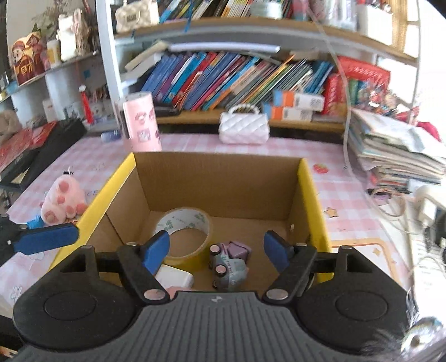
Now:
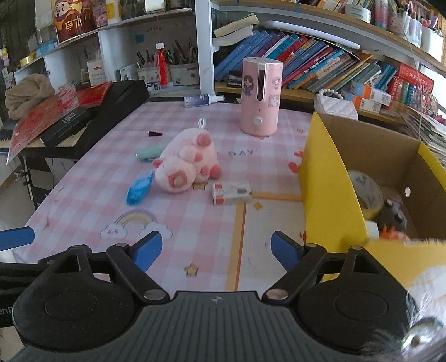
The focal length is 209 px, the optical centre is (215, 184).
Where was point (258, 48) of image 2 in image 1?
[168, 74]
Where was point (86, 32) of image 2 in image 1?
[37, 75]
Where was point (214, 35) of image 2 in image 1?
[124, 71]
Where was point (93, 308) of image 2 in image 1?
on the gripper
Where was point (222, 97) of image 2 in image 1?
hidden
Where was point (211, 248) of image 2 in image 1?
hidden
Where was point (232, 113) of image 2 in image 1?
hidden
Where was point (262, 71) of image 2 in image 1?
[122, 111]
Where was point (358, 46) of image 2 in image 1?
[276, 49]
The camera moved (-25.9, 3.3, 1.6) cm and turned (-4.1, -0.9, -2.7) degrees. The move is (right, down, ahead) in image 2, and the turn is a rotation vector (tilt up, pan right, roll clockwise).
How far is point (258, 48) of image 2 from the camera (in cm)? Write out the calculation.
Same point in image 1: (168, 74)
Lens distortion: too large to triangulate
Depth by eye ≈ 54.3 cm
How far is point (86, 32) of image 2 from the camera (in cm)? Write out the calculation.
Same point in image 1: (37, 75)
Lens distortion: too large to triangulate
Depth by eye ≈ 55.3 cm
